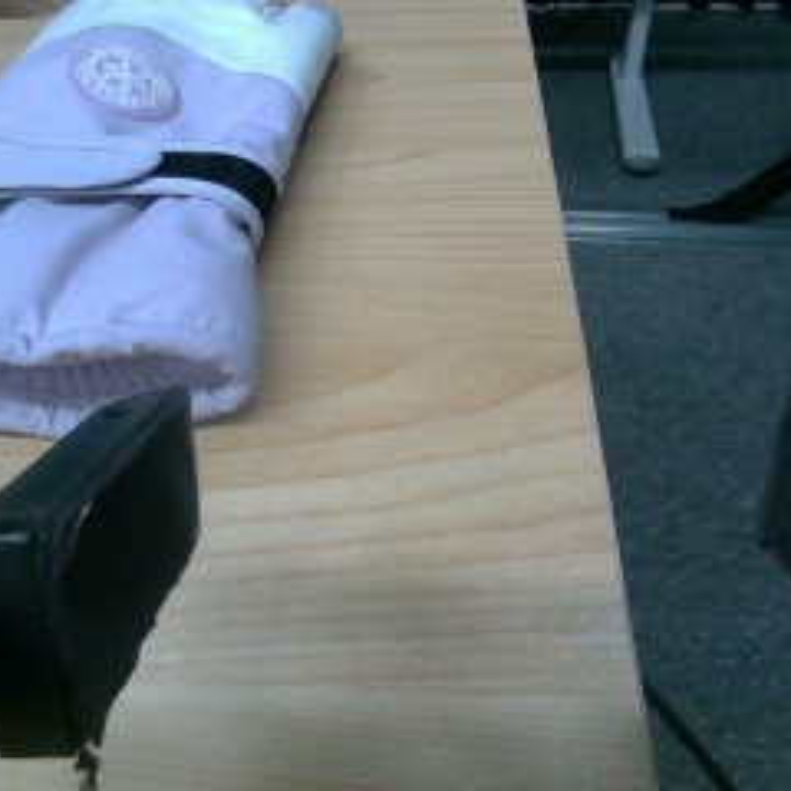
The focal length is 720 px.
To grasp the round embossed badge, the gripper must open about 3 centimeters.
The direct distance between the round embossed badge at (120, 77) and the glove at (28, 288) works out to 9 centimeters.
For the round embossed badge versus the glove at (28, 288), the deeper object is the round embossed badge.
